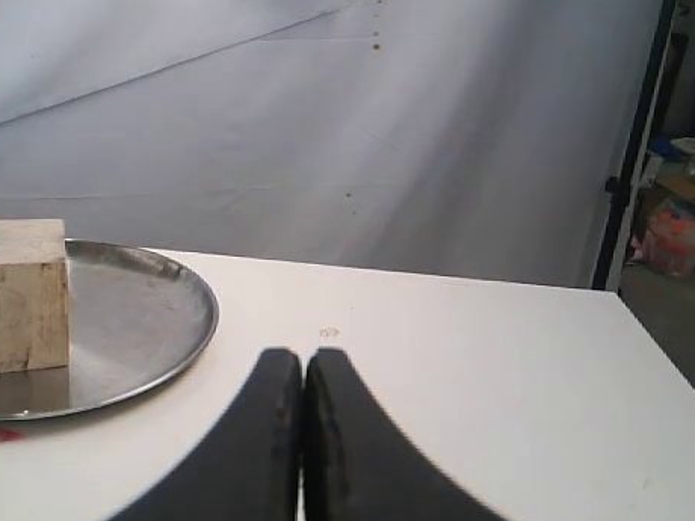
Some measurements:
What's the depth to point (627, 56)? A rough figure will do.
About 1.22m
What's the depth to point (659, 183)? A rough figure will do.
About 3.15m
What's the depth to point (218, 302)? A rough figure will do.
About 0.62m
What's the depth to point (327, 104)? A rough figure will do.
About 1.20m
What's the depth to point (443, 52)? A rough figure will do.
About 1.19m
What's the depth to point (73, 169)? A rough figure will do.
About 1.20m
